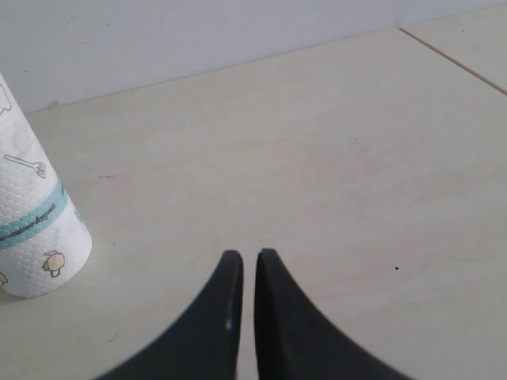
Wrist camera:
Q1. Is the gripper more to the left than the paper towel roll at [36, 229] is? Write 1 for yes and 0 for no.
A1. 0

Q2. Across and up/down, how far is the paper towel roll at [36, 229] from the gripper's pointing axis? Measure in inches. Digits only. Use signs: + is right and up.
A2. (-6.7, -3.2)

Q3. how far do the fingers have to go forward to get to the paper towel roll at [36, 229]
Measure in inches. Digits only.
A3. 7.1

